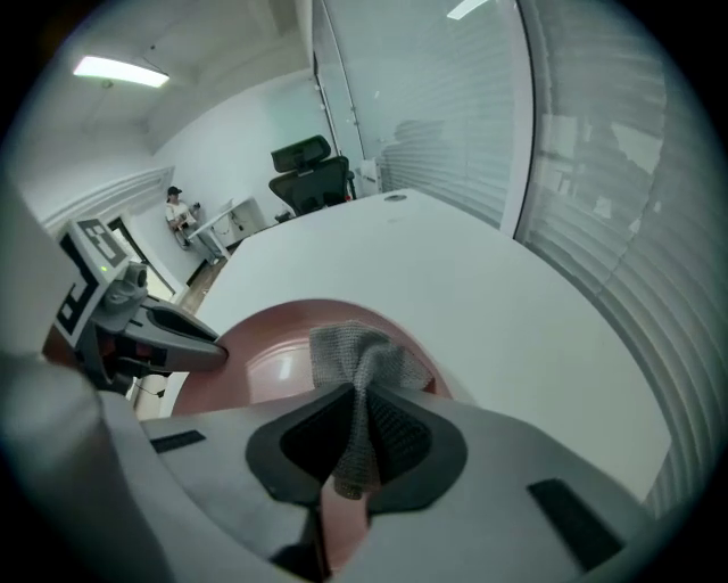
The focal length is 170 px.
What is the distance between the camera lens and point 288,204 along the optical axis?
41.50 inches

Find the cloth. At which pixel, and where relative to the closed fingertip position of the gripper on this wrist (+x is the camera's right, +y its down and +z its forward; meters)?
[355,355], offset (0.002, -0.013, 0.009)

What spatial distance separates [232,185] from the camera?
2.01 metres

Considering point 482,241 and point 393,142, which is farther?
point 393,142

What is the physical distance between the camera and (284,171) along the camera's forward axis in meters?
0.81

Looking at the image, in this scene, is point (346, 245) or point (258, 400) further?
point (346, 245)

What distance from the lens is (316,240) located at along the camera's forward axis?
0.36m

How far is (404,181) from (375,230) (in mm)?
435

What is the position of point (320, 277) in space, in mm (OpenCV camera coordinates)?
(-67, -32, 261)

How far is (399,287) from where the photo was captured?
0.21m

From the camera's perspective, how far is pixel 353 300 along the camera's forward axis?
8.35 inches

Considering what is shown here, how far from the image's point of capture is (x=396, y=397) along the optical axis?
82mm

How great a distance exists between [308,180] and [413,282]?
1.04 meters

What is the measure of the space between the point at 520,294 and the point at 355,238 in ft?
0.92

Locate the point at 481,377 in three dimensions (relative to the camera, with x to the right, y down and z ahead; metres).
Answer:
(0.097, 0.065, 0.118)

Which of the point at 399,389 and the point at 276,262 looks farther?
the point at 276,262

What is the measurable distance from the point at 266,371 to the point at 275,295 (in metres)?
0.13

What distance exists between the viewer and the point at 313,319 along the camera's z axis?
0.17m
